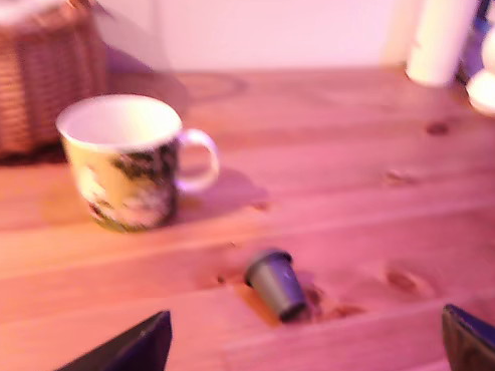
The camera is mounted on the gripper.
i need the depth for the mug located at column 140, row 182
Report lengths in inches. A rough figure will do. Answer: 13 inches
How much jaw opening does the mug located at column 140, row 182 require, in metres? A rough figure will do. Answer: 0.10 metres
